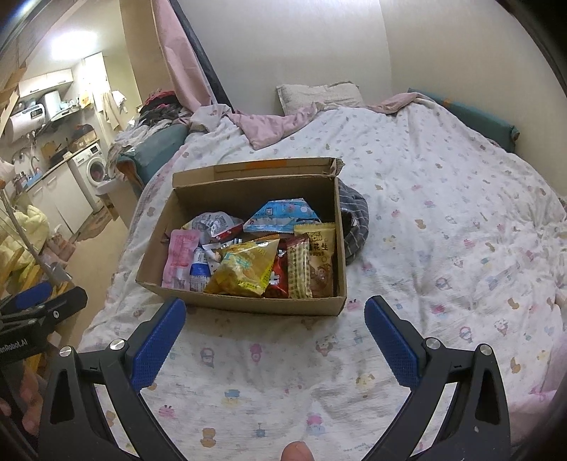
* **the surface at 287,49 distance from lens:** 1196 mm.
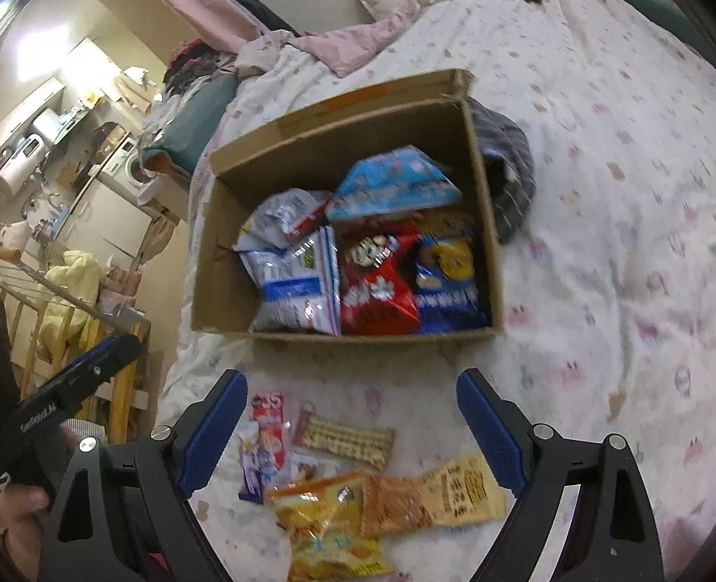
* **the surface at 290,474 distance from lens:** 237 mm.
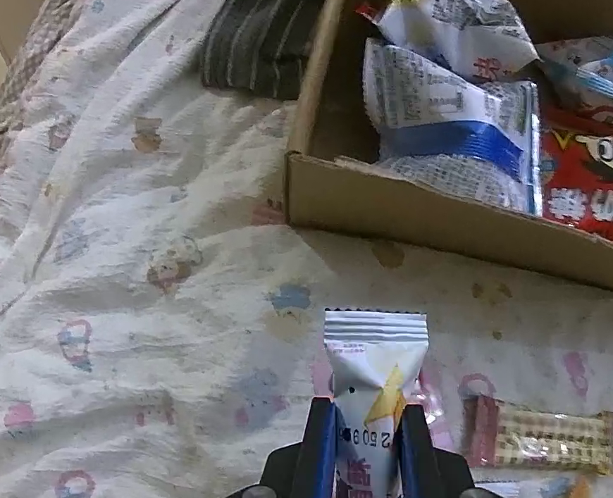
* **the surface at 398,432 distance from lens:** 100 mm.
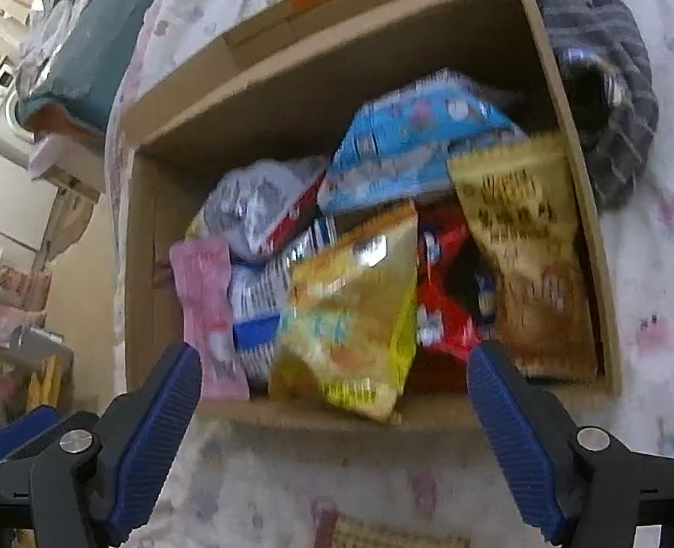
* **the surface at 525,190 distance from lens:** 188 mm.
